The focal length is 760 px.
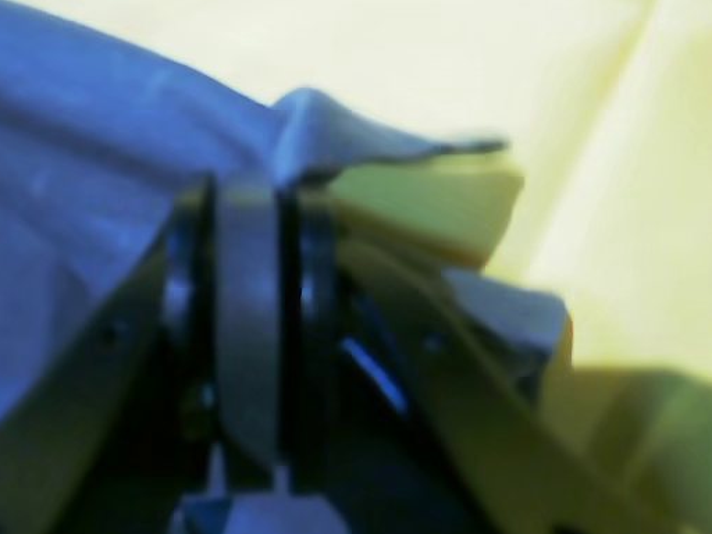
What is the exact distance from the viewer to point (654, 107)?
214 mm

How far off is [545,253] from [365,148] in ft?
0.19

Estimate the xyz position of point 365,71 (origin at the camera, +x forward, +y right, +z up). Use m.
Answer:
(0.216, 0.002, 0.055)

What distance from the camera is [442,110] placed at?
215 millimetres

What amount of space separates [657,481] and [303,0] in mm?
162

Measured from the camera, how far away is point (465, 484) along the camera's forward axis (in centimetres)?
6.6

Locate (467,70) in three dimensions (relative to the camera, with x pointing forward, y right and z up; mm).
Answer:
(216, 30, 55)

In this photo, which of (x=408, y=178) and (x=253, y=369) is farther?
(x=408, y=178)

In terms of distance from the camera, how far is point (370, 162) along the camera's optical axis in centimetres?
20.2

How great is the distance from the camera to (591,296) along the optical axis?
0.21 m

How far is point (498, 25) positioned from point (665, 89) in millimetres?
47

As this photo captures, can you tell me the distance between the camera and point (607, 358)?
0.696 feet

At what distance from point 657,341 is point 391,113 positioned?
93mm

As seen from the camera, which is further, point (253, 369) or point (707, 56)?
point (707, 56)

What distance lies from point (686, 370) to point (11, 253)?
0.595 ft

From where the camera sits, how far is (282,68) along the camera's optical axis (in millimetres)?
217

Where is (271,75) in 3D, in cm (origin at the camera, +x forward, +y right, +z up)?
(21.7, -2.5, 5.5)

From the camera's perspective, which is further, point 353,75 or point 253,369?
point 353,75

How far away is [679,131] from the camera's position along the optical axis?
214 millimetres

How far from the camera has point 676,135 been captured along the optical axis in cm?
21.4

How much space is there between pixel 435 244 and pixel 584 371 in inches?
2.08
